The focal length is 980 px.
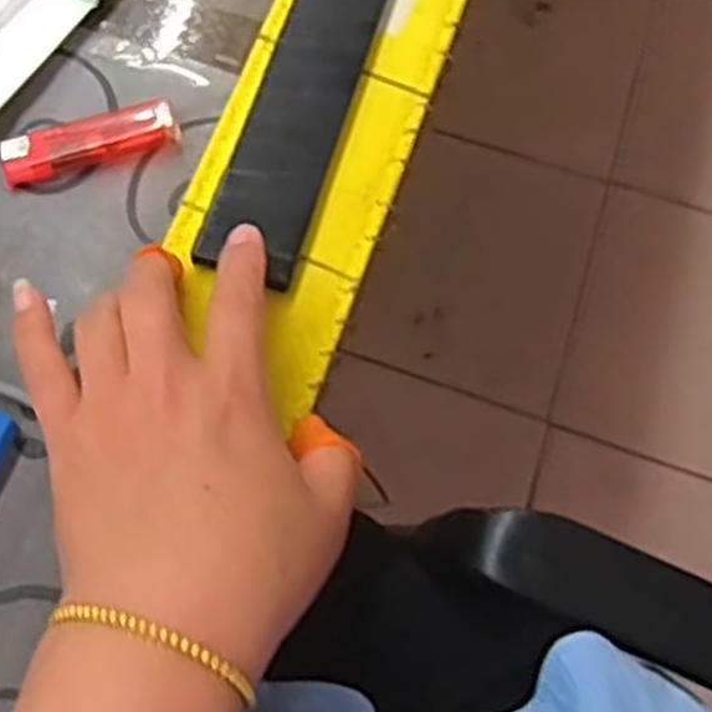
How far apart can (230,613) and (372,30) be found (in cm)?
27.1

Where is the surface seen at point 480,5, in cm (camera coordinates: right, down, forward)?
(15.0, -42.9, 120.3)

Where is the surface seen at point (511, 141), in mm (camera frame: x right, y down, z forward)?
(177, -252, 1166)

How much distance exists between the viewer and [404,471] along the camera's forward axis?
42.38 inches

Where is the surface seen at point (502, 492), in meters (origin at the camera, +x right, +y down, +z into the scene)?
(0.147, 0.139, 1.085)

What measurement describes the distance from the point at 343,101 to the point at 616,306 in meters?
0.769

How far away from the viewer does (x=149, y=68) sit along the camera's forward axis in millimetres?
436

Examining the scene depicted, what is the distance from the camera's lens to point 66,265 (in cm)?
40.5

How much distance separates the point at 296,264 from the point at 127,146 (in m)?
0.095

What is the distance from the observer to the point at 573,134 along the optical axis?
46.65 inches

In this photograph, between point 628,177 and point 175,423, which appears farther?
point 628,177

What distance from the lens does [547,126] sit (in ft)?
3.878

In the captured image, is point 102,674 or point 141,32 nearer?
point 102,674

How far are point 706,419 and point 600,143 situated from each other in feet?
1.078

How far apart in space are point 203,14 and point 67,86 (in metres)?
0.075

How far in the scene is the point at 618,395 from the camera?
1117 mm

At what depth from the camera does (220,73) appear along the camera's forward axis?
0.439 meters

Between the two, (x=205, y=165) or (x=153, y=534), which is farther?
(x=205, y=165)

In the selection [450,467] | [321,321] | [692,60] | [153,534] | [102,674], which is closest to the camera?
[102,674]

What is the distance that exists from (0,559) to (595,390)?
843mm

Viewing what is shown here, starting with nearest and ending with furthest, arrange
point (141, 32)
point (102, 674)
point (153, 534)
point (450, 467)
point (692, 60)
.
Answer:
1. point (102, 674)
2. point (153, 534)
3. point (141, 32)
4. point (450, 467)
5. point (692, 60)

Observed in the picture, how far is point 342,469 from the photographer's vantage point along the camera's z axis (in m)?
0.354

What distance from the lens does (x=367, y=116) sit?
42.7 centimetres
